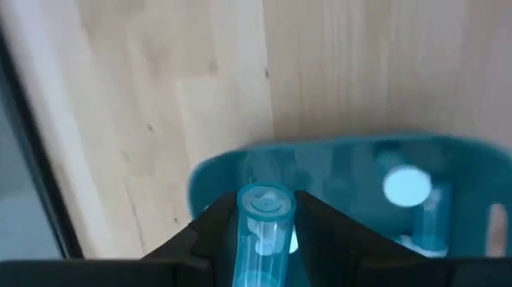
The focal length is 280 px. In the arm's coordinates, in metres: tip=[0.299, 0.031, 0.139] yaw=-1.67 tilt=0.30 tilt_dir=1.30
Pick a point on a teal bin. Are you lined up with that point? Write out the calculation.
Teal bin: at (334, 169)
Going straight down, the gripper lands at: (267, 203)
Gap right in the picture ≈ 0.029 m
Gap up in the picture ≈ -0.033 m (measured in the arm's xy plane; from this camera angle, the point appears above the landing spot)
Picture right, in the arm's axes = (cos(yaw), sin(yaw)) = (cos(-1.67), sin(-1.67)) = (-0.099, -0.995)
Picture up, in the arm's axes = (-sin(yaw), cos(yaw)) = (0.995, -0.099)
Move = gap right * picture right + gap up * picture up = 0.029 * (-0.099, -0.995) + (-0.033) * (0.995, -0.099) = (-0.036, -0.026) m
Goal = tip + move = (0.299, 0.031) + (-0.036, -0.026) = (0.263, 0.005) m
Length of the move = sqrt((-0.036)^2 + (-0.026)^2) = 0.044 m
Lined up (within 0.02 m)? 0.044 >= 0.02, so no
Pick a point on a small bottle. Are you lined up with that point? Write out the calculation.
Small bottle: at (267, 207)
Going straight down, the gripper lands at: (267, 203)
Gap right in the picture ≈ 0.002 m
Gap up in the picture ≈ 0.005 m
Picture right, in the arm's axes = (cos(yaw), sin(yaw)) = (cos(-1.67), sin(-1.67)) = (-0.099, -0.995)
Picture up, in the arm's axes = (-sin(yaw), cos(yaw)) = (0.995, -0.099)
Move = gap right * picture right + gap up * picture up = 0.002 * (-0.099, -0.995) + 0.005 * (0.995, -0.099) = (0.005, -0.002) m
Goal = tip + move = (0.299, 0.031) + (0.005, -0.002) = (0.304, 0.029) m
Length of the move = sqrt(0.005^2 + (-0.002)^2) = 0.005 m
Lined up (within 0.02 m)? 0.005 < 0.02, so yes
